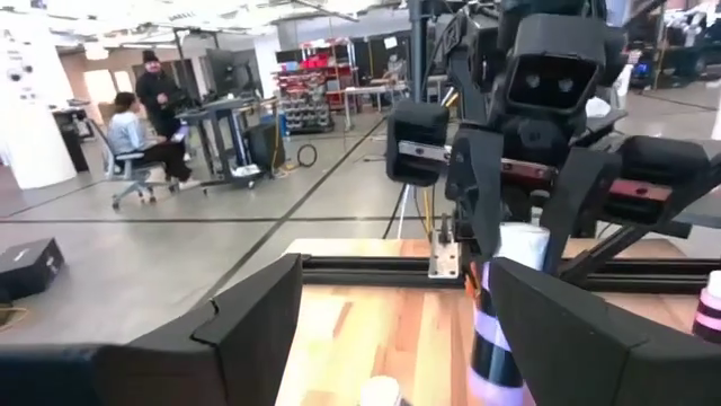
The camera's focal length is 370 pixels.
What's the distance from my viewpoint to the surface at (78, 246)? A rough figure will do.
316cm.
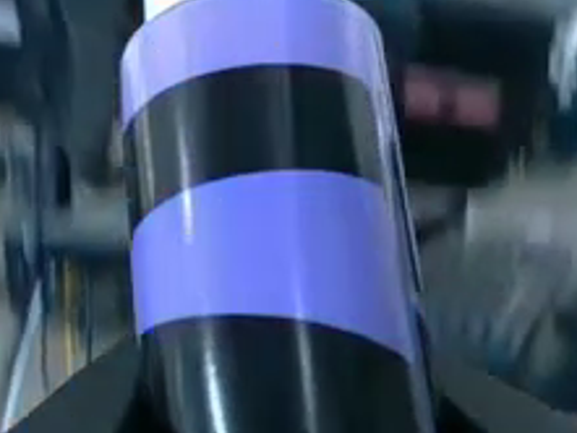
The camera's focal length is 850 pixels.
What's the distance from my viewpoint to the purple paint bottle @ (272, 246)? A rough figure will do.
9cm.
